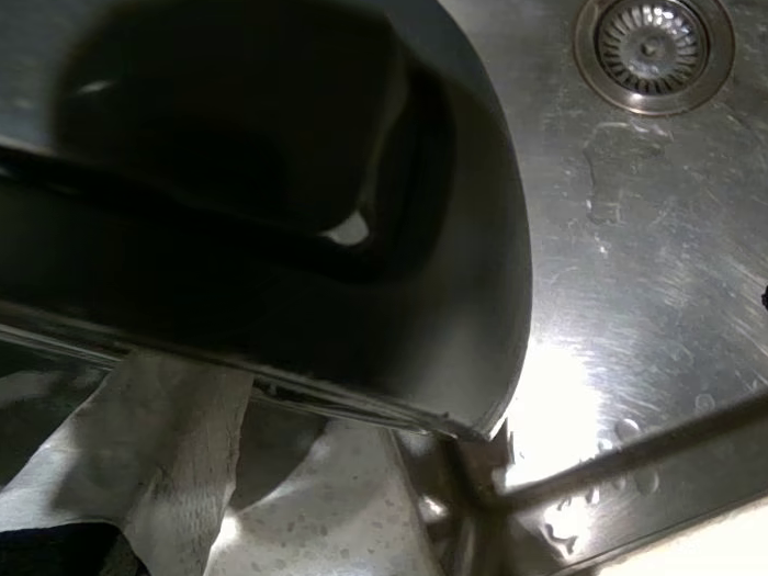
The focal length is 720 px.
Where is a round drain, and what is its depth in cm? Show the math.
Position in the image: (652, 22)
Opposite edges: (575, 42), (733, 42)
Span in the image = 733 - 575 = 158 px
True span ≈ 11.7 cm
Depth = focal length * true span / span in the image = 720 * 11.7 / 158 = 53.3 cm
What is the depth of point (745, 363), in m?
0.501
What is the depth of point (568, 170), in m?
0.524
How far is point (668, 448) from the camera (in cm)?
48.9
